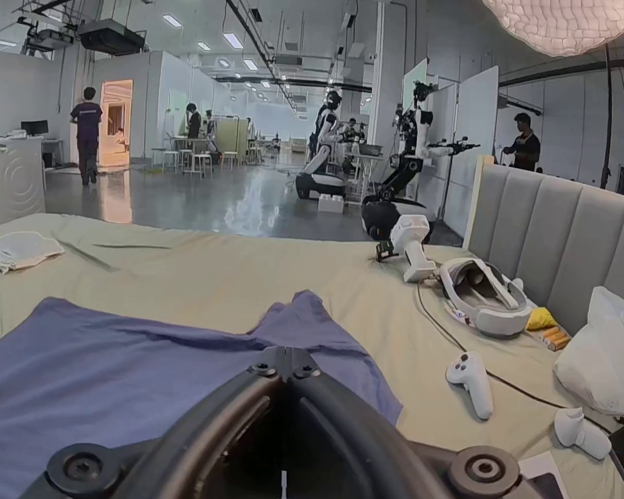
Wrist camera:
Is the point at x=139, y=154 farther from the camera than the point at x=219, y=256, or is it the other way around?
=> The point at x=139, y=154
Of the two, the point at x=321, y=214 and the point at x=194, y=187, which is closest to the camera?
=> The point at x=321, y=214
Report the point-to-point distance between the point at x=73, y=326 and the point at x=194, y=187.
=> 4.09 m
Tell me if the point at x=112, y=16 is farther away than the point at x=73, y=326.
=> Yep
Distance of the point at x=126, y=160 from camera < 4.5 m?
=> Nope
